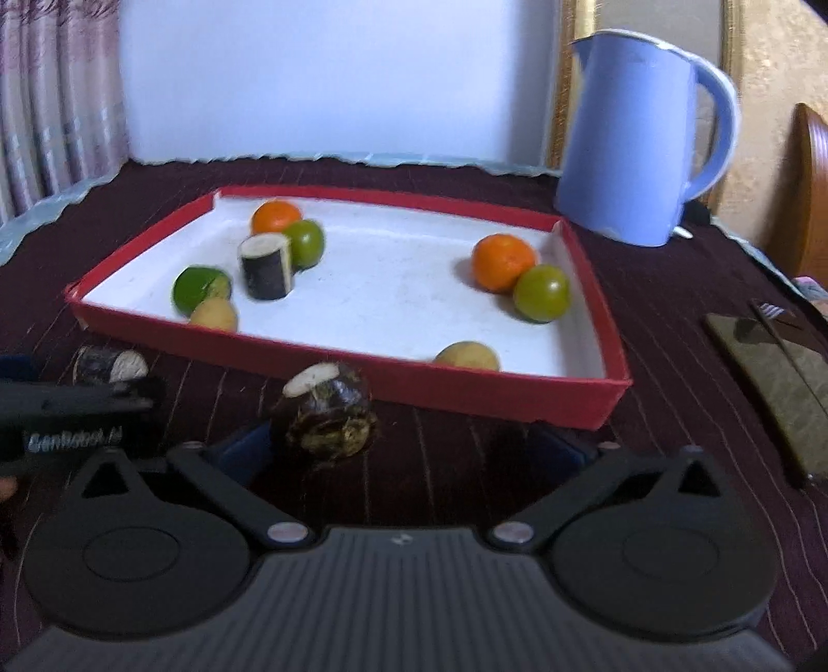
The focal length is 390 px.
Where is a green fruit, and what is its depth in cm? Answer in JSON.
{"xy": [542, 290], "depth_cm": 21.2}
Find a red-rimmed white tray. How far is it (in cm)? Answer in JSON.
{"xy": [389, 295], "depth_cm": 24.3}
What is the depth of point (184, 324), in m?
0.16
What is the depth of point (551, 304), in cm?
21.2
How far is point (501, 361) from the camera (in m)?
0.20
